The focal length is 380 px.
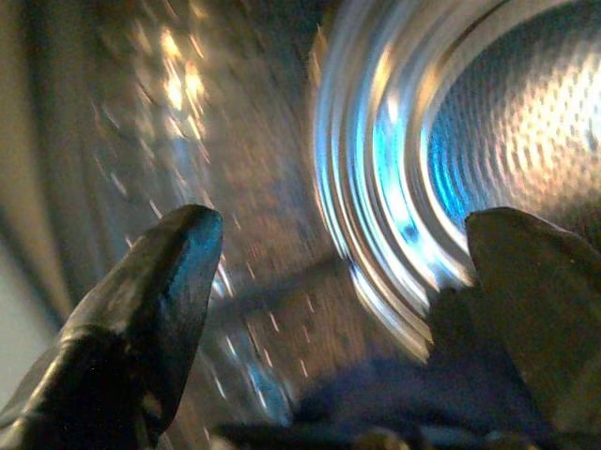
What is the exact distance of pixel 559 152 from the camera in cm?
42.1

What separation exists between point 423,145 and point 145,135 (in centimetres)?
33.7

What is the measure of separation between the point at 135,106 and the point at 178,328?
0.988ft

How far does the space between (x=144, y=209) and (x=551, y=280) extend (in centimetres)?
31.4

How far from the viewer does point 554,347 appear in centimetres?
6.8

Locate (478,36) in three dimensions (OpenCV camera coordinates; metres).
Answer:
(0.201, -0.209, 0.427)

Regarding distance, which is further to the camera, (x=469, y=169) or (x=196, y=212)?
(x=469, y=169)

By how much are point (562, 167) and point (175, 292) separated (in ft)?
1.578

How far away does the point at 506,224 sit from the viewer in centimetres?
8.2

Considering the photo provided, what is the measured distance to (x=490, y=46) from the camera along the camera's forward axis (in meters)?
0.425

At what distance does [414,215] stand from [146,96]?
35.2cm

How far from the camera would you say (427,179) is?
49.6 cm

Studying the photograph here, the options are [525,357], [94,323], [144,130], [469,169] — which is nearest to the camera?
[94,323]

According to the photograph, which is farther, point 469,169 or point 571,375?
point 469,169

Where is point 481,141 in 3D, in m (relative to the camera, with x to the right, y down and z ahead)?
(0.219, -0.096, 0.459)

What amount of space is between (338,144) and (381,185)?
7.9 cm

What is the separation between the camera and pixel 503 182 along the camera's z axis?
45.5 centimetres

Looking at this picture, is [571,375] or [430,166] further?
[430,166]

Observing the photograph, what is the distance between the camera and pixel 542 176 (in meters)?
0.433

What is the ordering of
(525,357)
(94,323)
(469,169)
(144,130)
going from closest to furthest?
(94,323) < (525,357) < (144,130) < (469,169)

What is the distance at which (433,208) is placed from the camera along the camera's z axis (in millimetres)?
497

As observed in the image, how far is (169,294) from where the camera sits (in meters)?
0.063

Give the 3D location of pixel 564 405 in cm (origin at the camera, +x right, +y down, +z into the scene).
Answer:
(4.7, 3.3, 6.7)
